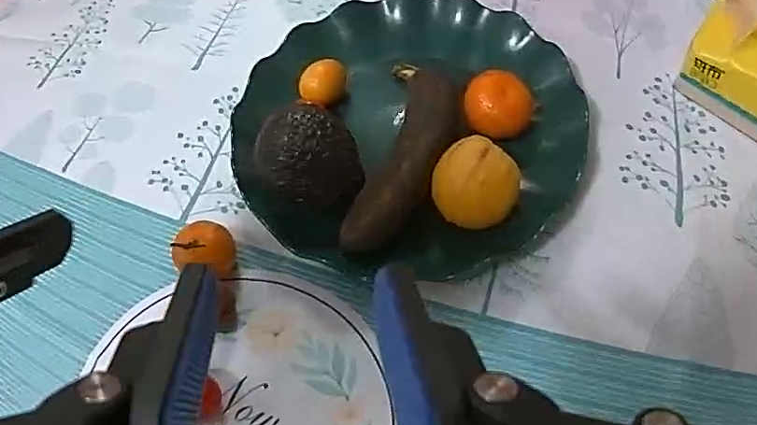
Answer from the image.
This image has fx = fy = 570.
Q1. To set a cup down as far from the small orange at [496, 100] as possible, which side of the image should it go on, left or right?
(A) right
(B) left
A1. B

Q2. Suppose the frame gets spun around a half turn. Would the small orange at [496, 100] then be to the left or right of the dark avocado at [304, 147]?
(A) left
(B) right
A2. A

